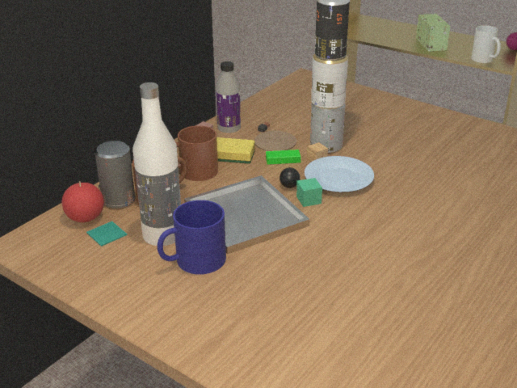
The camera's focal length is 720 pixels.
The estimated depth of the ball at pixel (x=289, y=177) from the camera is 1.46 m.
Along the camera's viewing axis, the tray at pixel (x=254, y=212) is 1.41 m out.
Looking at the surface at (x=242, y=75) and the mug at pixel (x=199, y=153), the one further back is the surface at (x=242, y=75).
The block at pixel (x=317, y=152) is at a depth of 1.55 m.
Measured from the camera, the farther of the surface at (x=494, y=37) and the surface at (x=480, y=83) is the surface at (x=480, y=83).
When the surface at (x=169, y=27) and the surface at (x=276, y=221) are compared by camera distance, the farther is the surface at (x=169, y=27).
